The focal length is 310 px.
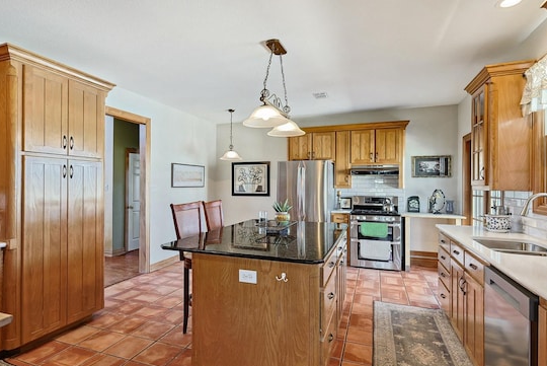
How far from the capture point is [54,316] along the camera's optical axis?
2.44m

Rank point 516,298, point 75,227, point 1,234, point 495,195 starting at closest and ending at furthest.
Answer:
point 516,298 < point 1,234 < point 75,227 < point 495,195

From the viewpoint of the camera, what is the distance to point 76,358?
2222 mm

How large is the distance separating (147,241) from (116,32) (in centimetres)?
291

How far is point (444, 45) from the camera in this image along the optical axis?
2.91m

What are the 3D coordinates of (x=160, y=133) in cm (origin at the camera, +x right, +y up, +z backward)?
(-178, 78, -479)

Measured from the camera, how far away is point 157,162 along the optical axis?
15.4 ft

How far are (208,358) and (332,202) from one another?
3.72 metres

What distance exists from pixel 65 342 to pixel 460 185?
5.34 metres

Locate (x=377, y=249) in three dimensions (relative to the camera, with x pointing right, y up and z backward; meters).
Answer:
(1.56, -1.02, -4.85)

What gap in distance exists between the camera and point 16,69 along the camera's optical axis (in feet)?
7.09

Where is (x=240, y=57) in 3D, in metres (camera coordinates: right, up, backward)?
(-0.33, 1.24, -3.06)

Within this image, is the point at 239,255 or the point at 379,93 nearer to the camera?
the point at 239,255

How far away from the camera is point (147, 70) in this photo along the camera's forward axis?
3.38m

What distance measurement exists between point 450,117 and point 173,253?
4963 millimetres

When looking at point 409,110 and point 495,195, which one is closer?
point 495,195

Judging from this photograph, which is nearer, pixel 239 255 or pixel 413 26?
pixel 239 255

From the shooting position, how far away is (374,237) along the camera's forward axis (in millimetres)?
4854

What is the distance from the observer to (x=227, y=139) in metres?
6.40

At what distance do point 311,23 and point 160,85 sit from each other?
89.4 inches

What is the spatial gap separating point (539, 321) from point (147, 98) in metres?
4.67

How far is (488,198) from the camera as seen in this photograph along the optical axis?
373 cm

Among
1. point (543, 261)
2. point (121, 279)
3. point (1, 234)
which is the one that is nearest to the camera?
point (543, 261)
